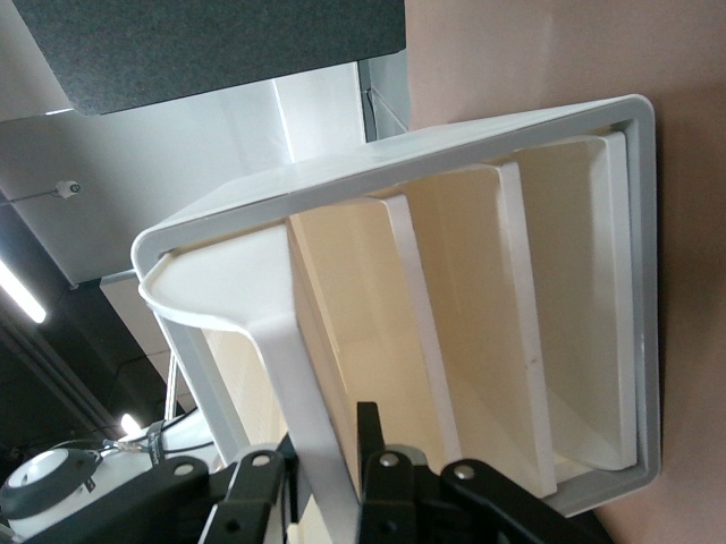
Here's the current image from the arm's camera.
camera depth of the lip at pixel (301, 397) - 121mm
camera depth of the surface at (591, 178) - 275mm
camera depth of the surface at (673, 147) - 247mm
